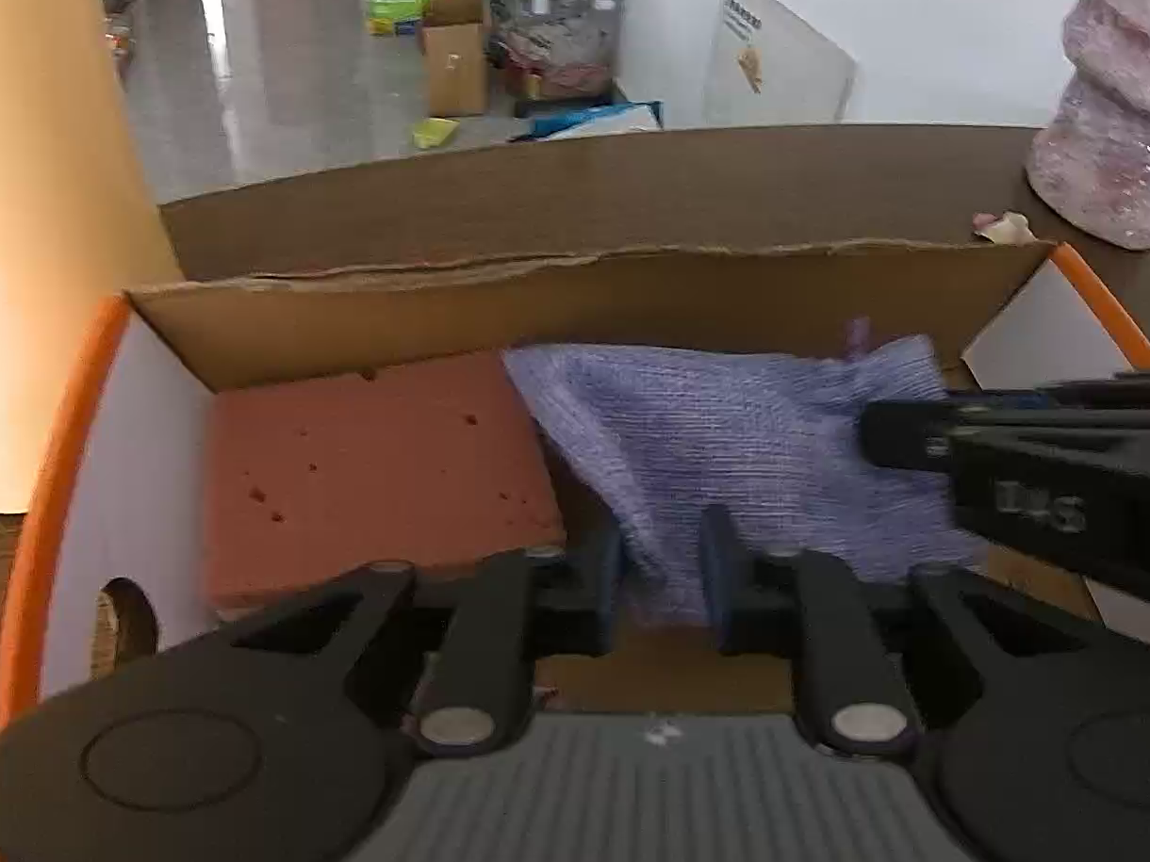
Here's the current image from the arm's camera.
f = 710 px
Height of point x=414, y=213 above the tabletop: 0 centimetres
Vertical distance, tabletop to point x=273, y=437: 3 centimetres
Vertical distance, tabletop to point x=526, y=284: 5 centimetres
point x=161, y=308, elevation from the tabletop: 6 centimetres
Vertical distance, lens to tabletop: 20 centimetres
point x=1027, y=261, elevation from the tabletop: 6 centimetres
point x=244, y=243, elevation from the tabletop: 0 centimetres
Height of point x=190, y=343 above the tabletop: 4 centimetres
